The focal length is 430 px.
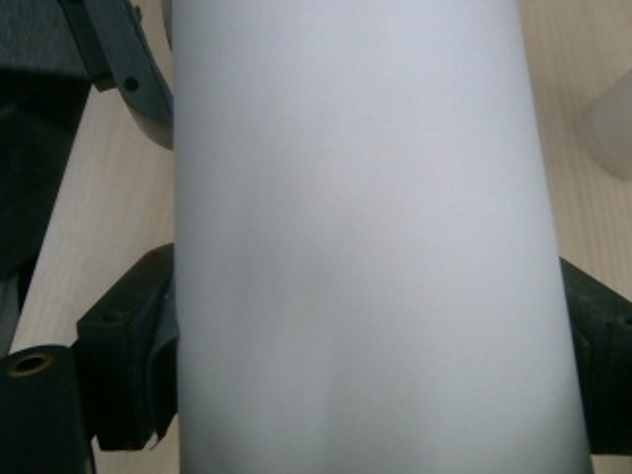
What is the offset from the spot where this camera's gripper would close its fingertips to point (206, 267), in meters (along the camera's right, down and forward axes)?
(-0.023, -0.002, -0.047)

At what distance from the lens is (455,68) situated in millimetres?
66

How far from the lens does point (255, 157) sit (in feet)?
0.212

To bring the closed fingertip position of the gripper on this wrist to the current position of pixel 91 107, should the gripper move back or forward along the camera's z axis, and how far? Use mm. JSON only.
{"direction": "forward", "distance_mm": 101}

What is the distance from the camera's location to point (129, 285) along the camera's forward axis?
0.078 meters

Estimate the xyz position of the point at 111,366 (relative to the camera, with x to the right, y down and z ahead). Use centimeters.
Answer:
(-3.2, 2.0, 6.6)

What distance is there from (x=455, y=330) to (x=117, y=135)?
20.3cm

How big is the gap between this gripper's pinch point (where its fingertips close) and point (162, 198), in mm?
128

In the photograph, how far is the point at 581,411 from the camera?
0.231 feet

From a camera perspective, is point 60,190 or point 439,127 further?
point 60,190

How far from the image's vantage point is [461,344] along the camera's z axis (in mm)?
61

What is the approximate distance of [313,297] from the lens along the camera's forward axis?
0.060 m

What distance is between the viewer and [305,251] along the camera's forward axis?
6.1 centimetres

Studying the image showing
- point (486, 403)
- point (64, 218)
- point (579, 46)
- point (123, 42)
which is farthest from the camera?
point (579, 46)

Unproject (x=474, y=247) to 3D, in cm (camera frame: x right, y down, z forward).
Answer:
(2.3, 0.2, 6.3)

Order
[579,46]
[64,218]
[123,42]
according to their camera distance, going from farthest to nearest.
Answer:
[579,46] → [64,218] → [123,42]

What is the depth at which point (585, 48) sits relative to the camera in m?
0.315

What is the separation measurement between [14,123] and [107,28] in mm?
296

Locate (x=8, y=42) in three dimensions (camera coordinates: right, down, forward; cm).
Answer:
(-66.3, -42.0, 90.2)

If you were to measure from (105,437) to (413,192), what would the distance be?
0.062m

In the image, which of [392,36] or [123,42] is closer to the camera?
[392,36]

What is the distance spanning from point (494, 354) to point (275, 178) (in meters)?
0.041

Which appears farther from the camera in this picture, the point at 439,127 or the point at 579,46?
the point at 579,46

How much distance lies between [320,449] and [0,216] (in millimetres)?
300

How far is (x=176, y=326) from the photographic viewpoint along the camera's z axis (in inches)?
2.81

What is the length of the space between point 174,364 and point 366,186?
0.143ft

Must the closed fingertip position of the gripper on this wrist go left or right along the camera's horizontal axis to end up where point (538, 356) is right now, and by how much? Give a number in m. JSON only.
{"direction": "right", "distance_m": 0.028}
